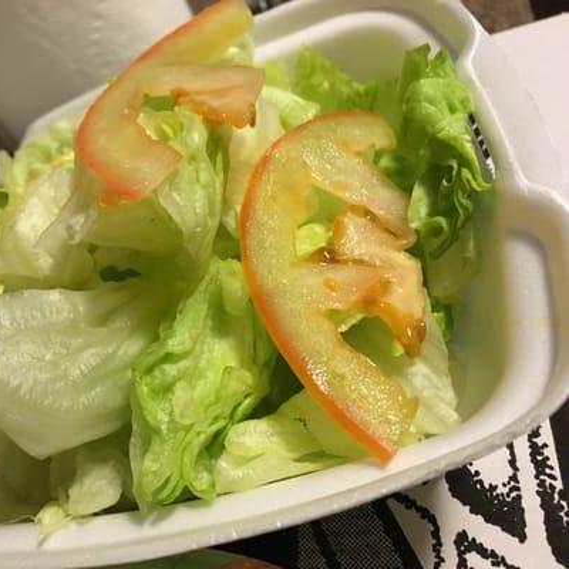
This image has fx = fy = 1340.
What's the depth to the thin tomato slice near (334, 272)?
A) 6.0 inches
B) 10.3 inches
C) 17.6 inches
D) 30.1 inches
B
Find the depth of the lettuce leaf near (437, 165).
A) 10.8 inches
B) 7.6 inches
A
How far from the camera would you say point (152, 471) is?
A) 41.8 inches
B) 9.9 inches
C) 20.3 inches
B
